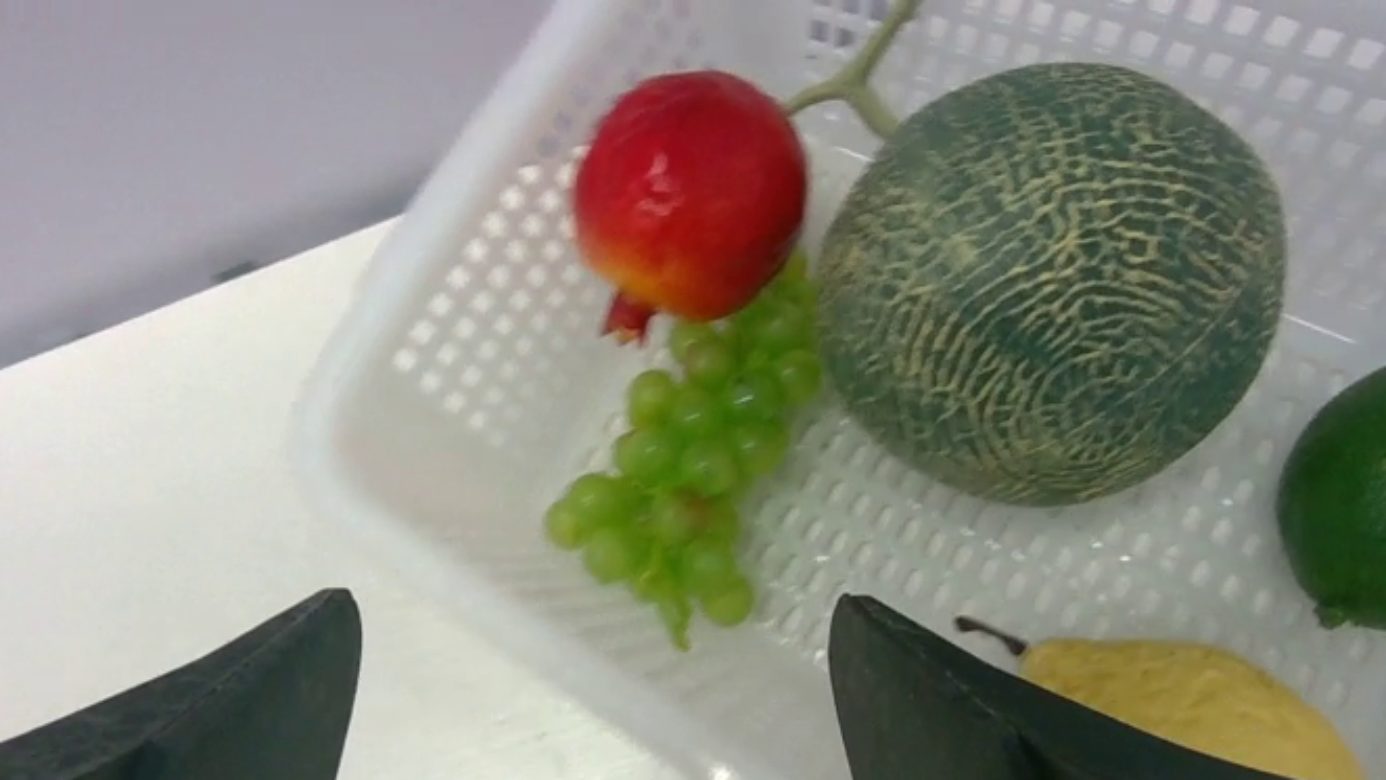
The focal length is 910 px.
Is it wrong to say the red fruit @ column 690, row 189 isn't to the right of the grey-green melon?

no

Trimming a strip off just one side edge, which side, right or left, would you crop to cut out the yellow fruit @ column 1194, row 707 but keep the red fruit @ column 690, row 189?

right

Turn the image a quarter turn anticlockwise: which of the red fruit @ column 690, row 189 or the yellow fruit @ column 1194, row 707 is then nearer the right-hand edge?

the yellow fruit

Turning the picture 90 degrees anticlockwise into portrait, which half would hold the grey-green melon, the bottom or top?

top

If the yellow fruit @ column 1194, row 707 were nudged toward the picture's centre line, which way would it travel, left or right?

left

